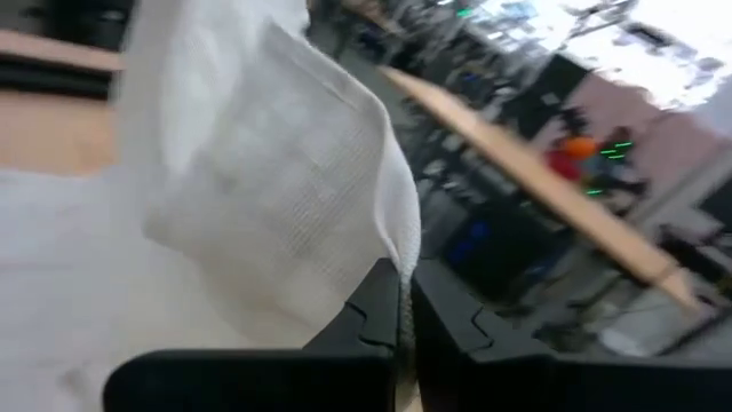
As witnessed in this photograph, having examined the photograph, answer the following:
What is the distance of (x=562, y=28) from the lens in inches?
124.30

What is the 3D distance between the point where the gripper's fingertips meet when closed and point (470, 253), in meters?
2.404

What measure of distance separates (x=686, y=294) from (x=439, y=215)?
1574mm

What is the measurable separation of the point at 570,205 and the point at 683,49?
210.0 centimetres

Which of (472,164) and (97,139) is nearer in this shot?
(97,139)

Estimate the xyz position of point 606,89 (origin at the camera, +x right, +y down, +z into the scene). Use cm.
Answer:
(187.2, -91.8, 286.7)

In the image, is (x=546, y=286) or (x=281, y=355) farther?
(x=546, y=286)

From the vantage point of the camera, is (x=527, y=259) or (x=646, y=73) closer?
(x=527, y=259)

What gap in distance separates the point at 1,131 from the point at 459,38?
3628 millimetres

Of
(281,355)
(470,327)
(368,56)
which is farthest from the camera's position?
(368,56)

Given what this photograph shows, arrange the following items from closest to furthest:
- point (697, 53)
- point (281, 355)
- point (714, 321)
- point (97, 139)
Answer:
1. point (281, 355)
2. point (97, 139)
3. point (714, 321)
4. point (697, 53)

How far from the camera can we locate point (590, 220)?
1809 mm

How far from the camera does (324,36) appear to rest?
4083 millimetres

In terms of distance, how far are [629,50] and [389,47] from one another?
6.851 ft

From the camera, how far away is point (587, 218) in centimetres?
180.1

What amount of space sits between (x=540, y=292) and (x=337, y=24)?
130.02 inches

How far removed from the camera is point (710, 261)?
220.1 centimetres

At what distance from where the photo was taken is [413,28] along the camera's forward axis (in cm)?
363.2

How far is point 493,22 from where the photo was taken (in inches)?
132.45

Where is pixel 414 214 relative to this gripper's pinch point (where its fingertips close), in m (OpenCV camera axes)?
(0.004, -0.016, 0.003)

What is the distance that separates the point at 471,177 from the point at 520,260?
2.121ft

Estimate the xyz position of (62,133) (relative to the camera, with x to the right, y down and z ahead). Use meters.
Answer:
(-0.403, -0.098, 0.485)

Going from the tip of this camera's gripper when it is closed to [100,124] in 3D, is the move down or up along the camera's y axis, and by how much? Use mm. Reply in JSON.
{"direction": "up", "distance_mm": 140}

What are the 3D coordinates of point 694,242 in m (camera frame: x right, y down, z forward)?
(2.022, 0.213, 2.262)

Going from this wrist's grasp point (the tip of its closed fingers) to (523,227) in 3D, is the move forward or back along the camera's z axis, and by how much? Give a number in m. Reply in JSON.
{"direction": "forward", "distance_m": 2.134}

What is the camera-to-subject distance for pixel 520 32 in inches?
129.59

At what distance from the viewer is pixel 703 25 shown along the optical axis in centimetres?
274.2
